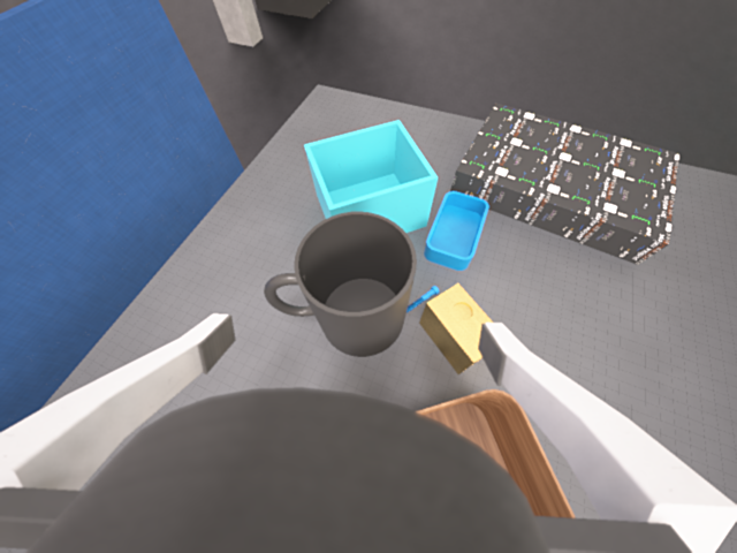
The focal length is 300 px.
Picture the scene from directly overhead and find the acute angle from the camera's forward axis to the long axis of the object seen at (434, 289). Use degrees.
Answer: 58
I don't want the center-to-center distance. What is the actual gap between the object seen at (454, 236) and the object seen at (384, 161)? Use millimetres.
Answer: 9
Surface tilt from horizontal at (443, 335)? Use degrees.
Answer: 89
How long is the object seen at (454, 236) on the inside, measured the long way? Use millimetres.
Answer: 87
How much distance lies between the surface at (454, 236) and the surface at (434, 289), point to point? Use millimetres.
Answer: 81
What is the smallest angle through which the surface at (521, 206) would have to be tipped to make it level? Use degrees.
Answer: 90
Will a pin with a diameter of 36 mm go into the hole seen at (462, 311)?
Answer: No
